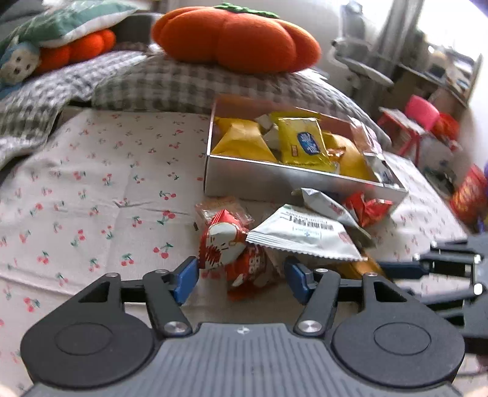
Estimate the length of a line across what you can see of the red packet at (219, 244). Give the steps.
Physical size ~ 2.8 cm
Edges: (204, 231), (236, 258)
Size in pixels = sqrt((236 - 204)**2 + (258 - 231)**2) = 42 px
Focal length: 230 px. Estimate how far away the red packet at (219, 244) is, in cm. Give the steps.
Depth = focal length * physical size / size in pixels = 230 * 2.8 / 42 = 15.3 cm
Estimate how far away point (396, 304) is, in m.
0.061
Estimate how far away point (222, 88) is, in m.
0.353
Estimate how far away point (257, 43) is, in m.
0.301
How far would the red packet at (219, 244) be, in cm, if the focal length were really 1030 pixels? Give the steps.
Depth = focal length * physical size / size in pixels = 1030 * 2.8 / 42 = 68.7 cm
